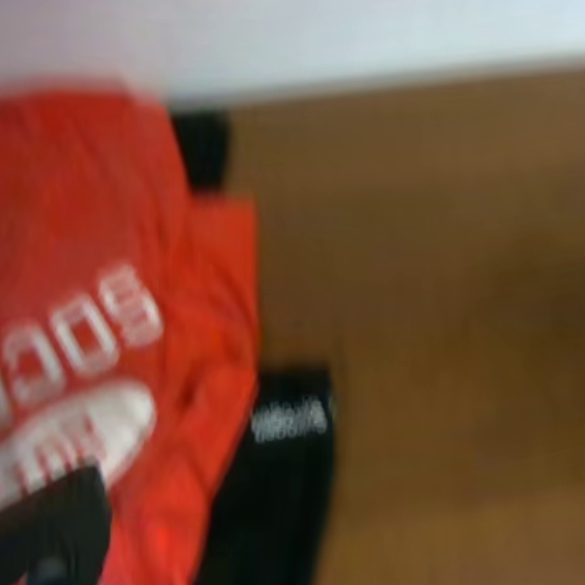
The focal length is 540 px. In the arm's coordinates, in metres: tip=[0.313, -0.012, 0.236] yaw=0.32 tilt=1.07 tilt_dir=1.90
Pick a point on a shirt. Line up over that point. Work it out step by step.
Shirt: pixel (23, 314)
Spot straight below the gripper: below the picture
Error right in the picture ~ -0.240 m
Error up in the picture ~ 0.169 m
Picture right, in the arm's axes = (cos(yaw), sin(yaw)) = (cos(0.32), sin(0.32)) = (0.949, 0.315)
Picture up, in the arm's axes = (-sin(yaw), cos(yaw)) = (-0.315, 0.949)
Move = error right * picture right + error up * picture up = -0.240 * (0.949, 0.315) + 0.169 * (-0.315, 0.949) = (-0.281, 0.085) m
Goal = tip + move = (0.313, -0.012) + (-0.281, 0.085) = (0.032, 0.073) m
Length of the move = sqrt((-0.281)**2 + 0.085**2) = 0.294 m
Lined up already (within 0.02 m)? 0.294 >= 0.02, so no
